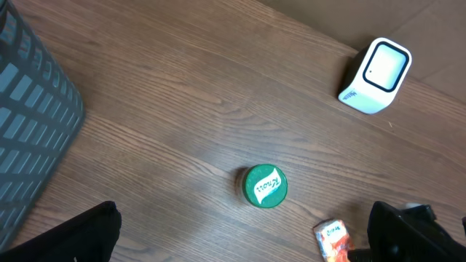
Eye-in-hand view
claw tip to the grey ribbed bin seen at (41, 101) distance: 11 inches
Euclidean distance to the green lid seen at (264, 182) from fingertips: 10 inches
